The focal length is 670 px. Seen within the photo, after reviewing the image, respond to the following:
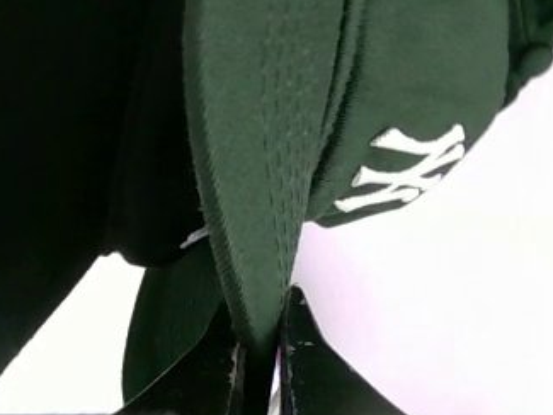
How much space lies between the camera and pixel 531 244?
0.704m

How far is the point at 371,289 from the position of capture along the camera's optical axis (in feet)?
2.524

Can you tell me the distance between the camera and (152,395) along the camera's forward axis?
8.7cm

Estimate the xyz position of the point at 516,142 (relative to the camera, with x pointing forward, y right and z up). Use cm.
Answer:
(67.8, 24.3, 6.7)

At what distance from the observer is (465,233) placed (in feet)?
2.364

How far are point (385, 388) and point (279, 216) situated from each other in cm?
72.6

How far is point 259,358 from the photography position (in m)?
0.101

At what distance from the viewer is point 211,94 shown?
0.103 metres

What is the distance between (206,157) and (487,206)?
64.6cm

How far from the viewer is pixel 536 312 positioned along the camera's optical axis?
2.369 ft

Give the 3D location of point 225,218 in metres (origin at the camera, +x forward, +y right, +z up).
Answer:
(0.104, -0.008, -0.002)

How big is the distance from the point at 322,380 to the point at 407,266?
674 millimetres

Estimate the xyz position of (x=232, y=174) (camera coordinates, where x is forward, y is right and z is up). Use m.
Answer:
(0.107, -0.007, 0.006)

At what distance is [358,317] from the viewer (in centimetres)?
78.4

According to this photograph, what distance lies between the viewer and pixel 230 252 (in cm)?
10.5

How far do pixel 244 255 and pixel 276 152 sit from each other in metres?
0.023

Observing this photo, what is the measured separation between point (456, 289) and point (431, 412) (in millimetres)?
163
